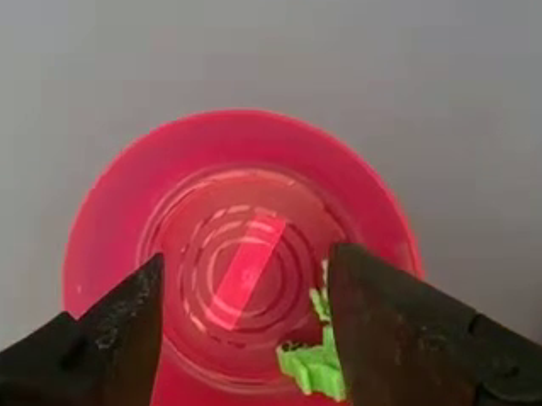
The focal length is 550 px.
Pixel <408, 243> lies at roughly 175 mm from the camera.
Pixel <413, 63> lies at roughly 220 mm from the camera.
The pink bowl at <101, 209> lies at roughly 190 mm from the camera.
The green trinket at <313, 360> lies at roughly 200 mm from the camera.
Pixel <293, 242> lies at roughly 219 mm from the camera.
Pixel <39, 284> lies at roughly 230 mm from the camera.
